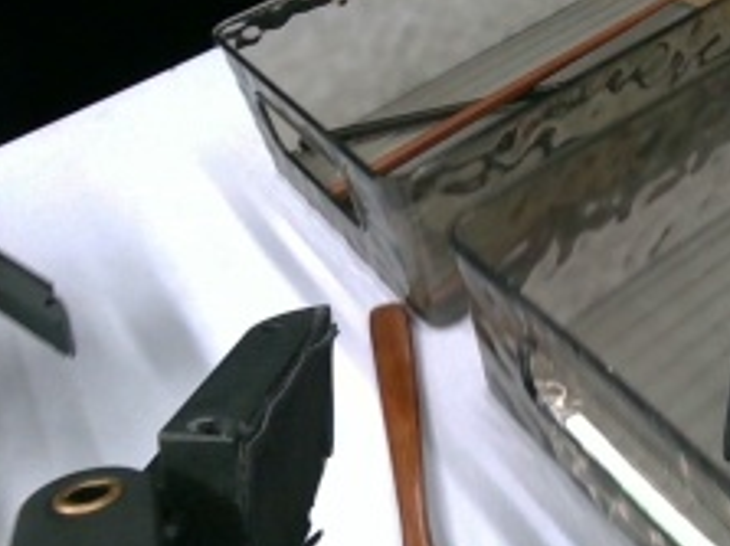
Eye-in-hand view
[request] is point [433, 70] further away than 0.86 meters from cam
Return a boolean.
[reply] False
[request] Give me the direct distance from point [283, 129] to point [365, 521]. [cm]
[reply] Somewhere around 16.6 centimeters.
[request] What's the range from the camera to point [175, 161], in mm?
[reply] Around 410 millimeters.
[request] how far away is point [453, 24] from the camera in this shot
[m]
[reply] 0.387 meters or so.
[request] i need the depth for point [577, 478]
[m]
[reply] About 0.214 meters from the camera.
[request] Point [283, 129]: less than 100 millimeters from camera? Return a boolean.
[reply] False
